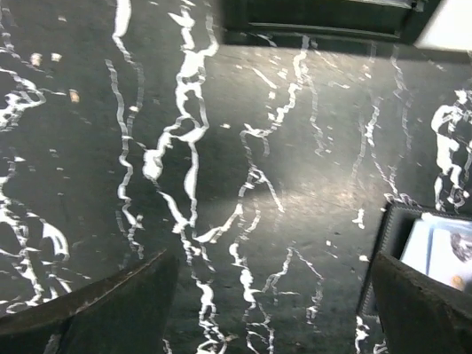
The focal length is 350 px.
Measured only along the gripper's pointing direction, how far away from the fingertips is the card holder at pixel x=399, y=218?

0.095 meters

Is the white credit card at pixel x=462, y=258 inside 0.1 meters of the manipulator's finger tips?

nope

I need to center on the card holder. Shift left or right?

right

